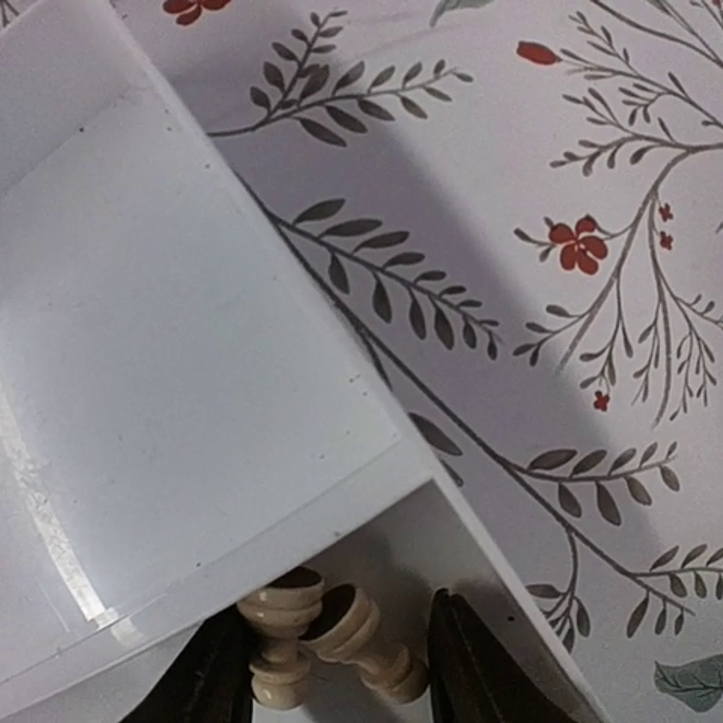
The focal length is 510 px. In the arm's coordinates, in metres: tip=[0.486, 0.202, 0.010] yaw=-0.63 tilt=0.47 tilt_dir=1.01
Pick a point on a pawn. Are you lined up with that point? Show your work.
Pawn: at (280, 609)
Where the gripper would land: (339, 621)
Offset right in the image ~ -0.009 m
Offset up in the image ~ 0.009 m
Image right, in the arm's axes = (cos(yaw), sin(yaw)) = (cos(-0.63), sin(-0.63)) = (0.808, -0.589)
Image up, in the arm's axes = (-sin(yaw), cos(yaw)) = (0.589, 0.808)
Move = offset right * image right + offset up * image up = -0.009 * (0.808, -0.589) + 0.009 * (0.589, 0.808) = (-0.002, 0.013) m
Target = tip + move = (0.486, 0.202) + (-0.002, 0.013) = (0.484, 0.215) m
Length of the move = sqrt((-0.002)**2 + 0.013**2) = 0.013 m
Lined up (within 0.02 m)? 0.013 < 0.02, so yes
